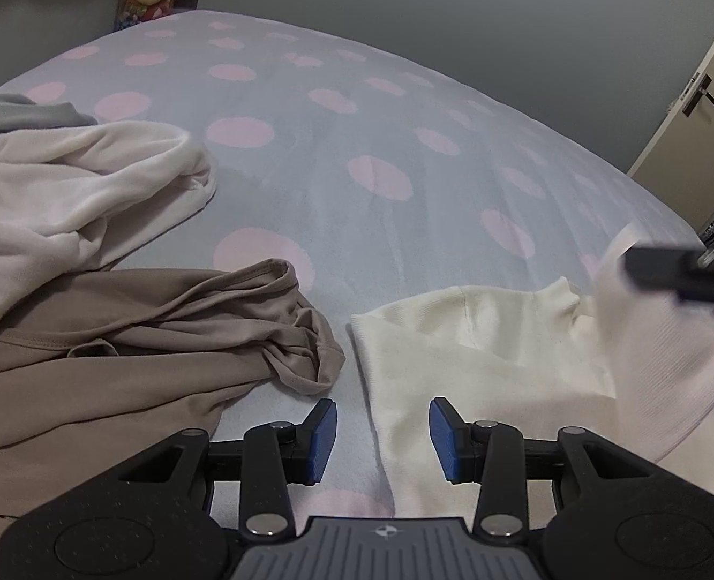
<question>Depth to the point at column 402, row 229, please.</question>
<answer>34.3 centimetres</answer>
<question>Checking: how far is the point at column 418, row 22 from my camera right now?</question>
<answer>138.2 centimetres</answer>
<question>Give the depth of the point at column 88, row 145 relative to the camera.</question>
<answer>21.6 centimetres</answer>
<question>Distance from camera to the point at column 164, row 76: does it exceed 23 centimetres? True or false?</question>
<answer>true</answer>
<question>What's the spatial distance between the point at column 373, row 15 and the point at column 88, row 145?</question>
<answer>159.5 centimetres</answer>
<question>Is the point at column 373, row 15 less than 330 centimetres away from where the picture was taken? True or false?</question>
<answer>true</answer>
